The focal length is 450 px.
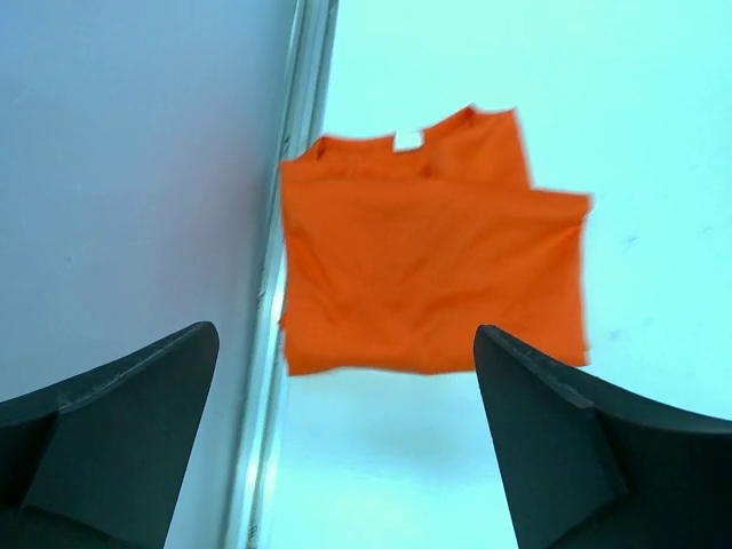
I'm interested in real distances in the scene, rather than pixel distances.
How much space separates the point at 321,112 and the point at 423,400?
0.293m

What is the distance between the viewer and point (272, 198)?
0.453 meters

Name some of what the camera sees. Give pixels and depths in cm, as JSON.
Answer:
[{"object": "metal edge strip", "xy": [304, 92], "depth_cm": 45.3}]

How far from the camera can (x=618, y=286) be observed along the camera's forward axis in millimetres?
379

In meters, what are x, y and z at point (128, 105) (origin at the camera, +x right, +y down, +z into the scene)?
(-0.137, -0.104, 0.261)

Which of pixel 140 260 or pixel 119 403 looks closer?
pixel 119 403

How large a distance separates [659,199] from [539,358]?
36.4 cm

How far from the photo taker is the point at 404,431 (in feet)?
1.257

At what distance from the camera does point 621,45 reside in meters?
0.414

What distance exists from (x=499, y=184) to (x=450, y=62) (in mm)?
144

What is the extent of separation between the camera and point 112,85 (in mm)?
247

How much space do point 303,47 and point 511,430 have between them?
457 millimetres

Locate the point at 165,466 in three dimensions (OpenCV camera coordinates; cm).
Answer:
(-5.0, 4.7, 11.3)

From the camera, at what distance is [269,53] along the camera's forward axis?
44.2 cm

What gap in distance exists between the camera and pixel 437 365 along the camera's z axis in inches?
14.20

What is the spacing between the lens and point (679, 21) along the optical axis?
0.411 m

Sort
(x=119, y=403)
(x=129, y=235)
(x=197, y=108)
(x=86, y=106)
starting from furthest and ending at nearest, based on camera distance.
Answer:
(x=197, y=108), (x=129, y=235), (x=86, y=106), (x=119, y=403)

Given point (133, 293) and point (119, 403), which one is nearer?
point (119, 403)
